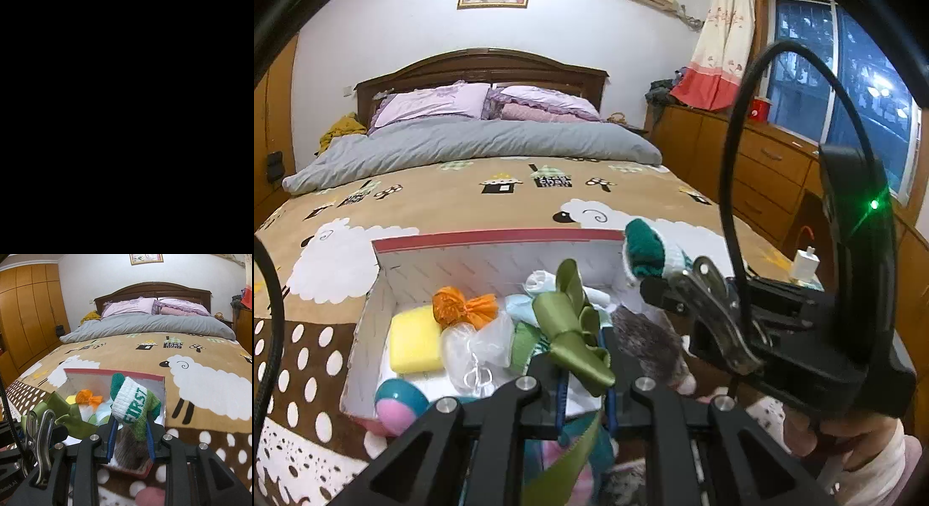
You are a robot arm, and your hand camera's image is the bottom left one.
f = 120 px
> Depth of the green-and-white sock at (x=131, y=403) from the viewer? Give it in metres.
0.104
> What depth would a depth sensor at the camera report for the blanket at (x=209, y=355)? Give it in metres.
0.433
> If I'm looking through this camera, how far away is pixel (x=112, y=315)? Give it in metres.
1.407
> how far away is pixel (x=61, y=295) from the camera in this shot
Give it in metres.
1.983
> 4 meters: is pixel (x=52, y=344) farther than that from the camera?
no
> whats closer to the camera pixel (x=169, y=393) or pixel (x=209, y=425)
pixel (x=209, y=425)
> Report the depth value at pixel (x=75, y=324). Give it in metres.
2.461
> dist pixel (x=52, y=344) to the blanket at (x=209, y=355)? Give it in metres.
2.679
